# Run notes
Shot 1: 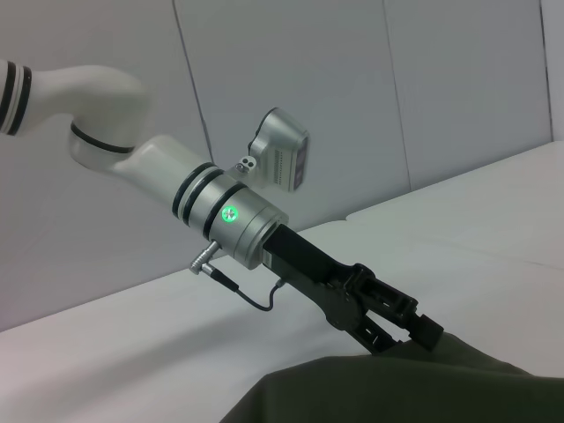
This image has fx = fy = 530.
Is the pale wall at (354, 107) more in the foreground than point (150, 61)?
No.

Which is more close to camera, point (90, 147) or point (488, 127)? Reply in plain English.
Depth-wise, of point (90, 147) and point (488, 127), the nearer is point (90, 147).

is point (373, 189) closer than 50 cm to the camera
No.

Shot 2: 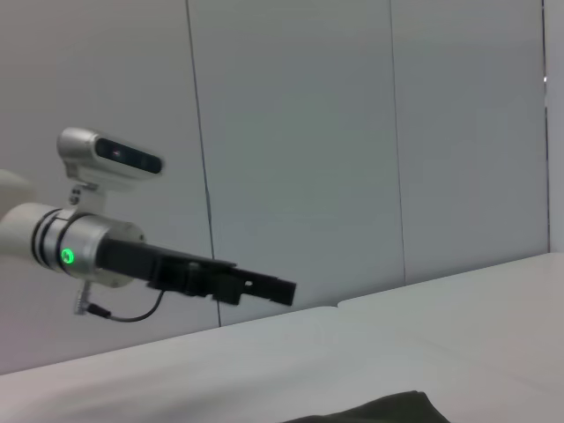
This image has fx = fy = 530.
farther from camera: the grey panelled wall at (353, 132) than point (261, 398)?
Yes.

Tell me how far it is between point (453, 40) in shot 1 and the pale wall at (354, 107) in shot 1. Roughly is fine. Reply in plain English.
distance from point (453, 40) in shot 1 to the pale wall at (354, 107) in shot 1 is roughly 27 cm

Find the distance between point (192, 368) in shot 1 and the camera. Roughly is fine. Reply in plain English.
The distance between the lens and point (192, 368) in shot 1 is 55 cm.

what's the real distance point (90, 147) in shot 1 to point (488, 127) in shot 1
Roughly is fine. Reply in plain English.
Taking depth into account, point (90, 147) in shot 1 and point (488, 127) in shot 1 are 93 cm apart.

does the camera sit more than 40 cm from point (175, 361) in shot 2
Yes.

